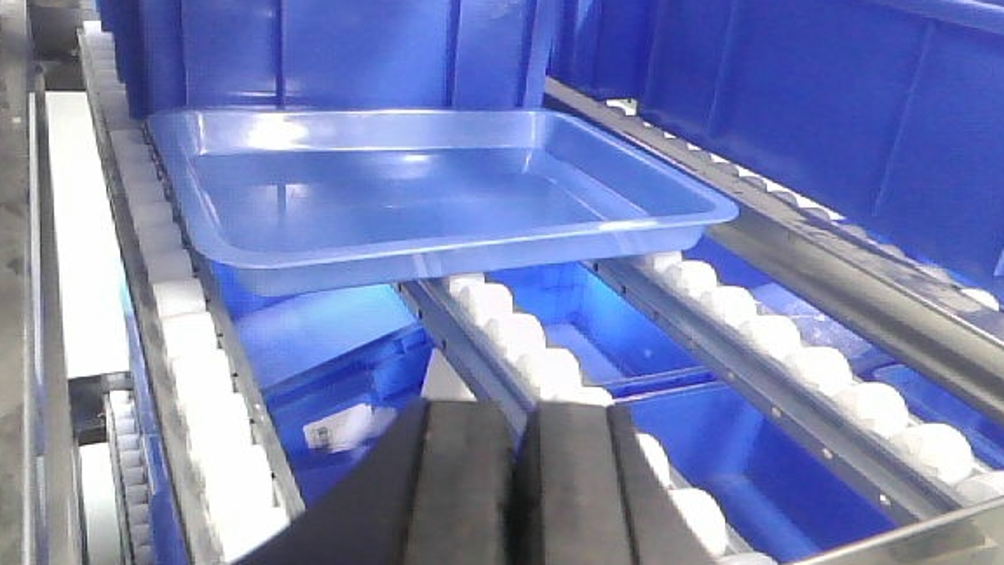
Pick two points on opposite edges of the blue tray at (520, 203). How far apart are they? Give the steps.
Actual span ≈ 35.2 cm
Edges: (178, 203), (731, 203)
Span in pixels = 731 - 178 = 553 px
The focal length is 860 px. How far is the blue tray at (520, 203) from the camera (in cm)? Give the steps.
Depth = focal length * actual span / span in pixels = 860 * 35.2 / 553 = 54.7 cm
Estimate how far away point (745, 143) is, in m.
0.710
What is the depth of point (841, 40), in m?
0.662
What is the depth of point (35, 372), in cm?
39.0
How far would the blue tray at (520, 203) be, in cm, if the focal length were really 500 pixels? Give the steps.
Depth = focal length * actual span / span in pixels = 500 * 35.2 / 553 = 31.8 cm
